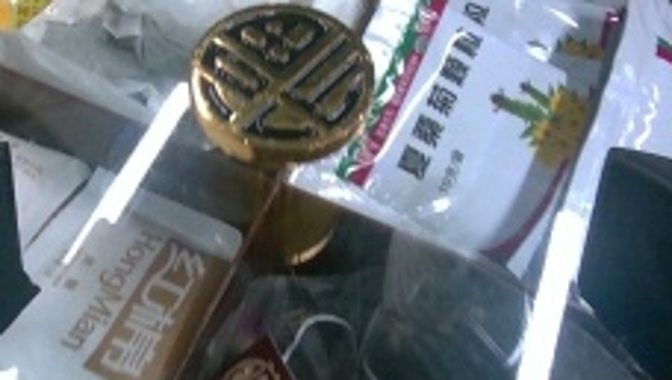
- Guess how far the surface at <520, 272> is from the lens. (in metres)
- Approx. 0.14 metres.
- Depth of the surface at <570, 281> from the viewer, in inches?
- Approx. 6 inches.
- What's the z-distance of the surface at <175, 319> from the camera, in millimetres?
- Approx. 148 millimetres.
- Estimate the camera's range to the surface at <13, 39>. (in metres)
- Approx. 0.15 metres.
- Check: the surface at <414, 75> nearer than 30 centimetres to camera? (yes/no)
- Yes.
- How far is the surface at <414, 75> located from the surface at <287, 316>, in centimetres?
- Approx. 7 centimetres.
